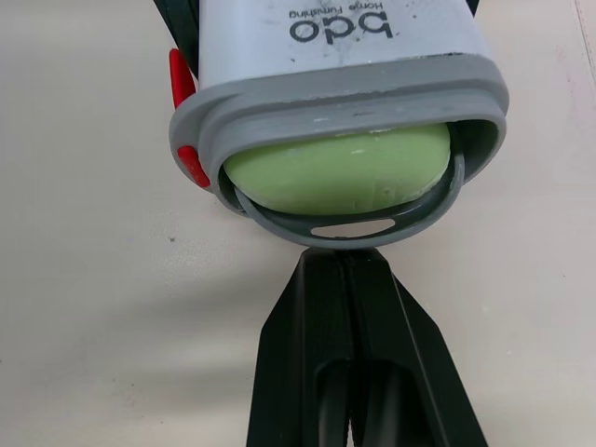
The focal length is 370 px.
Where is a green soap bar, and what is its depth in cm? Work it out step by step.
Pixel: (363, 172)
Edge pixels: (238, 188), (448, 162)
Span in the image = √((448 - 238)² + (188 - 162)²) = 212 px
Actual span ≈ 4.3 cm
Distance = focal length · actual span / span in the image = 370 · 4.3 / 212 = 7.5 cm
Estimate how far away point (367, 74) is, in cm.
6.8
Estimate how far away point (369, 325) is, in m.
0.063
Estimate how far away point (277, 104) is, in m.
0.067
